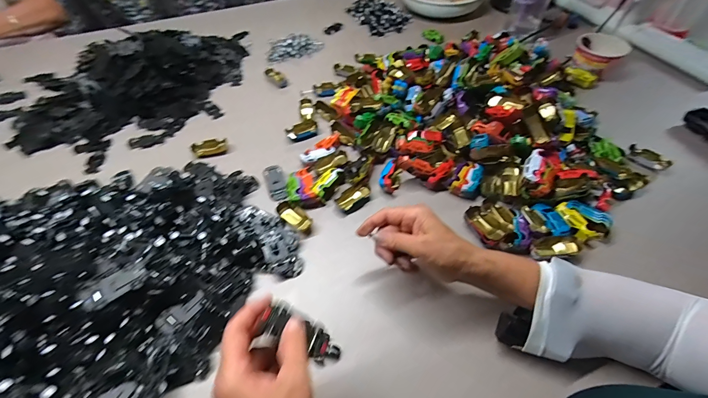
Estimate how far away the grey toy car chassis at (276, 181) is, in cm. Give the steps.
Endpoints: (271, 165), (282, 200)
Physical span ≈ 6.2 cm
Span in pixels = √((282 - 271)² + (200 - 165)²) = 37 px
Focal length ≈ 320 px
Distance = focal length · physical span / span in pixels = 320 · 6.2 / 37 = 53.6 cm
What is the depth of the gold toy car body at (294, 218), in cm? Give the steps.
Endpoints: (277, 204), (312, 231)
Physical span ≈ 6.8 cm
Span in pixels = √((312 - 277)² + (231 - 204)²) = 44 px
Distance = focal length · physical span / span in pixels = 320 · 6.8 / 44 = 49.5 cm
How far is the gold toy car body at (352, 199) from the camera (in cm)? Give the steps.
Endpoints: (338, 209), (369, 187)
Physical span ≈ 6.1 cm
Span in pixels = √((369 - 338)² + (209 - 187)²) = 38 px
Distance = focal length · physical span / span in pixels = 320 · 6.1 / 38 = 51.4 cm
